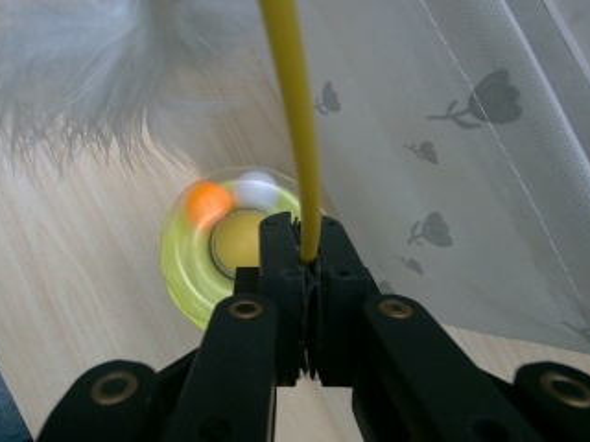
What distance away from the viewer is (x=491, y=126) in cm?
14.9

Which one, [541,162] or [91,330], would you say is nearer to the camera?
[541,162]

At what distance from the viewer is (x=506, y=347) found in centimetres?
34.0

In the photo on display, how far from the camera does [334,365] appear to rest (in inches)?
3.26

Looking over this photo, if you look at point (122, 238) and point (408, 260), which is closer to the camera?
point (408, 260)

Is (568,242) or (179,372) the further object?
(568,242)

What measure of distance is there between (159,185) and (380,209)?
15.9cm

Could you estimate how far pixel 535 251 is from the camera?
158 mm

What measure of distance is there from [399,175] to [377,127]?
0.03m

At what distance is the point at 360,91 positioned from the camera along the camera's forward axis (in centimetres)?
21.0

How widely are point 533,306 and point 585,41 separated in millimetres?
322

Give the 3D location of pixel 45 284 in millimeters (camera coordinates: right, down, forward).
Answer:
(-174, 44, 264)

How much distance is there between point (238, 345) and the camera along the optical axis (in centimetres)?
6.3

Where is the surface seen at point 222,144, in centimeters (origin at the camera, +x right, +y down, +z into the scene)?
(-5.6, -5.9, 30.4)

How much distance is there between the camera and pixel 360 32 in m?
0.19

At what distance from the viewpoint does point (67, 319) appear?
0.27 metres

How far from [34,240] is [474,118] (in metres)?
0.28
